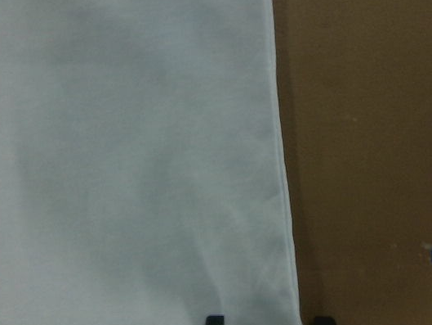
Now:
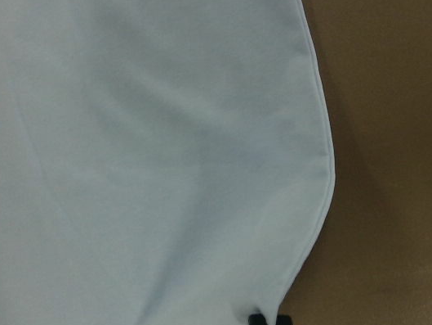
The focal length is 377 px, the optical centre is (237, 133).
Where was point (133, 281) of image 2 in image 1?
out of view
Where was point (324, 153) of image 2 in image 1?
[261, 67]
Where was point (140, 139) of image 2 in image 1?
out of view
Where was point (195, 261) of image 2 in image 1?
[56, 214]
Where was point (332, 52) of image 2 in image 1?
out of view
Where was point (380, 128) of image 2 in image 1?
[344, 38]
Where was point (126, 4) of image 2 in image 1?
out of view
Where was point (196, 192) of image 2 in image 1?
[66, 111]
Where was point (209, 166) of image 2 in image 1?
[90, 72]
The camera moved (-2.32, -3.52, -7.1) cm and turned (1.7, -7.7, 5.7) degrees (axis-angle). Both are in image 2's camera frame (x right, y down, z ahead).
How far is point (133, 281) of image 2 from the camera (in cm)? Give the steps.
Same point in image 1: out of view, so can't triangulate
Depth by eye ≈ 24.3 cm
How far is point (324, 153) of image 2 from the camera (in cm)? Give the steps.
Same point in image 1: (261, 67)
Lens distortion: small
Without the rotation = (261, 67) rotated by (-1.7, 7.7, -5.7) degrees = (306, 73)
Parallax in y = 73 − 153 = -80 px
Pixels from centre = 73 − 133 = -60 px
Depth = (focal length × move down − pixels from centre × move ahead) ÷ parallax = (377 × (-3.52) − (-60) × (-7.1)) ÷ (-80) = (-1327.04 − 426) ÷ (-80) = -1753.04 ÷ (-80) = 21.9 cm
